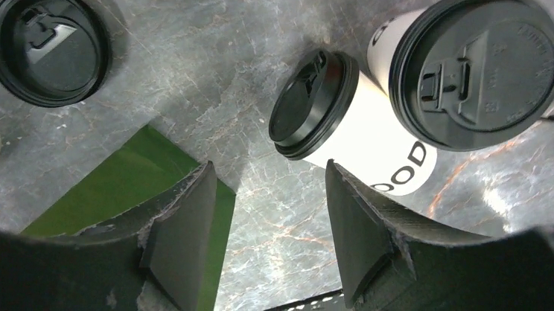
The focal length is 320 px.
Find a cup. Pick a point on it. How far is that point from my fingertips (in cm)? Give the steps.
Where the fingertips would meet: at (270, 169), depth ≈ 15.0 cm
Cup: at (333, 121), depth ≈ 21.2 cm
Ahead = object depth - fingertip depth = 21.2 - 15.0 = 6.2 cm
Right of the fingertips ≈ 4.1 cm
Down from the fingertips ≈ -2.5 cm
Total distance = sqrt(ahead^2 + right^2 + down^2) = sqrt(6.2^2 + 4.1^2 + (-2.5)^2) = 7.8 cm
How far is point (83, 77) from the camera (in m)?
0.27
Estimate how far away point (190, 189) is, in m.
0.11
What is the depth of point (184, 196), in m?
0.10
